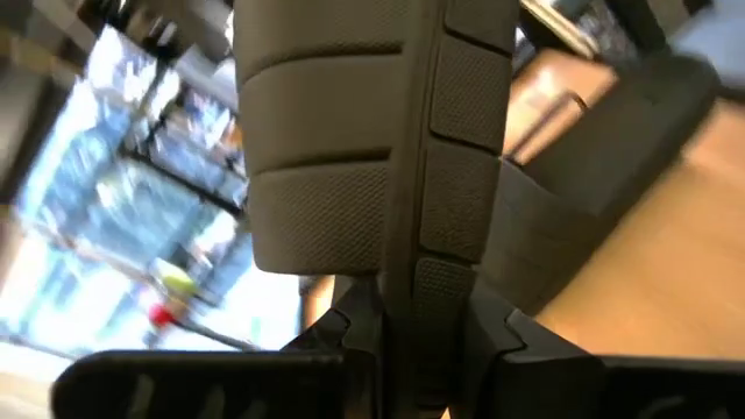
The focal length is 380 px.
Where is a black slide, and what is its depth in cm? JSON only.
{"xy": [376, 76], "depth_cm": 7.9}
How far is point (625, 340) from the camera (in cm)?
21.8
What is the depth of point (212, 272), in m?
2.430
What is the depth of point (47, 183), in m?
3.051
